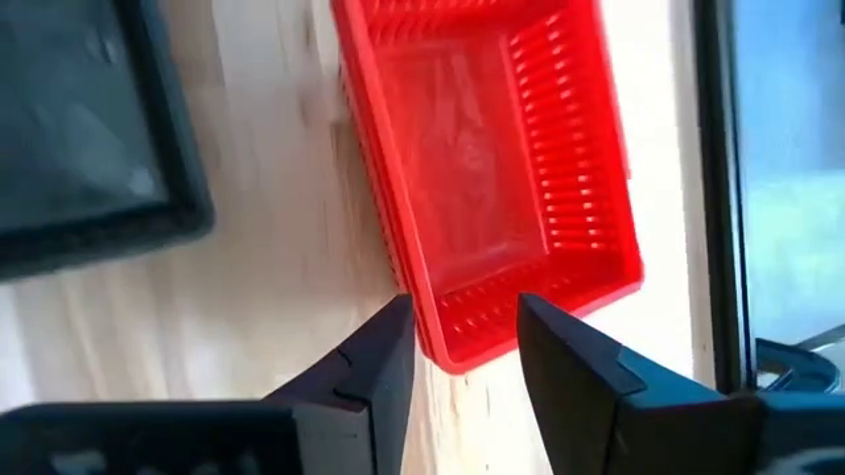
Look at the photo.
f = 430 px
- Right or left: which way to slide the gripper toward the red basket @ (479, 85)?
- That's right.
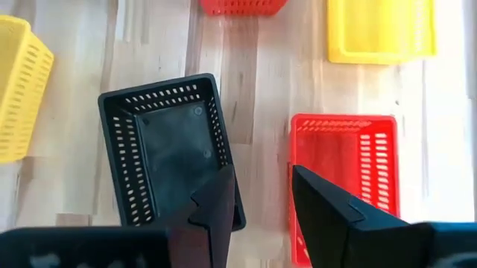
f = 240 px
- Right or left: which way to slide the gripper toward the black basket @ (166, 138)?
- That's left.
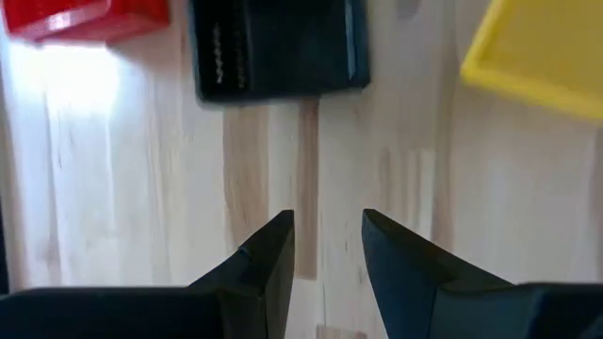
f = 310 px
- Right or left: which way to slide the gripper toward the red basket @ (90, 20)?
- That's left.
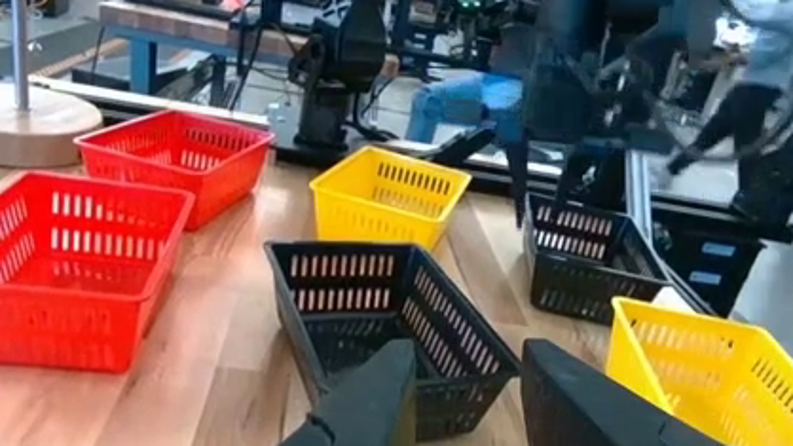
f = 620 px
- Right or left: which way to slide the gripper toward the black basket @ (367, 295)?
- That's left.
